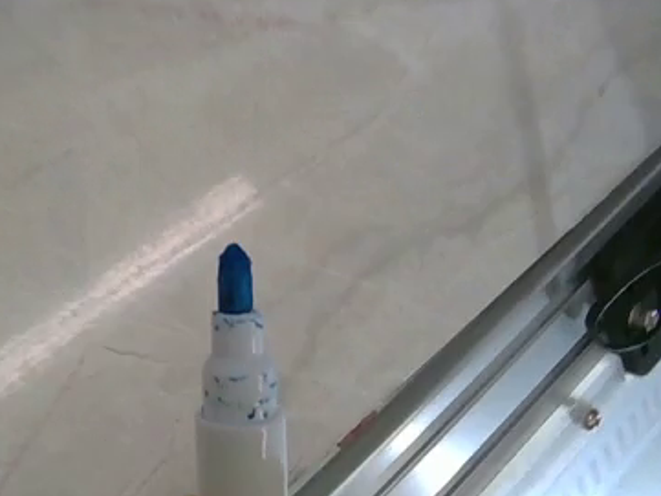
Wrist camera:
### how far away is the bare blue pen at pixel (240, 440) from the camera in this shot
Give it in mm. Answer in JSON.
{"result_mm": 67}

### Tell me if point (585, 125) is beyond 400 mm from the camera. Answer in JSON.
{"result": false}

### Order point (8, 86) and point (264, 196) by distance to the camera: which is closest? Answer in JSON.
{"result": "point (8, 86)"}

